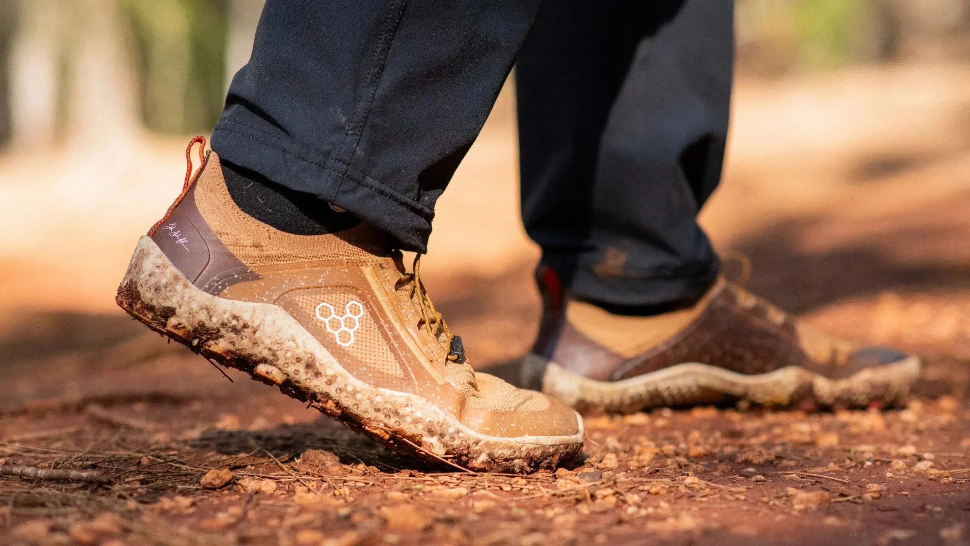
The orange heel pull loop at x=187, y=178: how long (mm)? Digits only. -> 65
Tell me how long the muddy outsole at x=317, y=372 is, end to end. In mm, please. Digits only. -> 272
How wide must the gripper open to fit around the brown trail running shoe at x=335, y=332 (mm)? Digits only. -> 105
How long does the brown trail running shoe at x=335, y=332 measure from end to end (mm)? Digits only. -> 270
